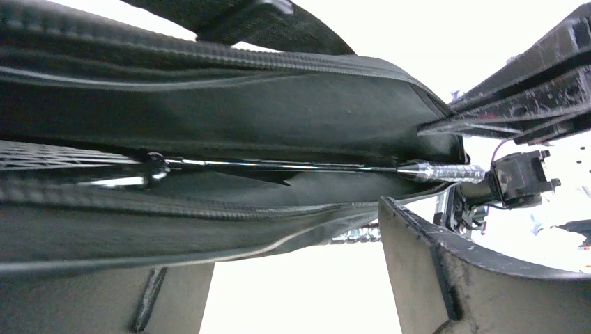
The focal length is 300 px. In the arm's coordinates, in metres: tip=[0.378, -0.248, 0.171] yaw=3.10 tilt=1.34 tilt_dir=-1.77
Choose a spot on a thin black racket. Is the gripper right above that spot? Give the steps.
Thin black racket: at (279, 165)
Going straight down, the gripper lands at: (203, 247)
Offset right in the image: about 0.012 m
Offset up in the image: about 0.043 m
Image right, in the arm's axes = (cos(yaw), sin(yaw)) = (cos(3.10), sin(3.10)) = (-0.999, 0.042)
Image up, in the arm's axes = (-sin(yaw), cos(yaw)) = (-0.042, -0.999)
Move = offset right * image right + offset up * image up = 0.012 * (-0.999, 0.042) + 0.043 * (-0.042, -0.999) = (-0.014, -0.042) m
New position = tip + move = (0.378, -0.248) + (-0.014, -0.042) = (0.364, -0.290) m
Distance to move = sqrt((-0.014)^2 + (-0.042)^2) = 0.044 m
Lined up (within 0.02 m)? 0.044 >= 0.02, so no
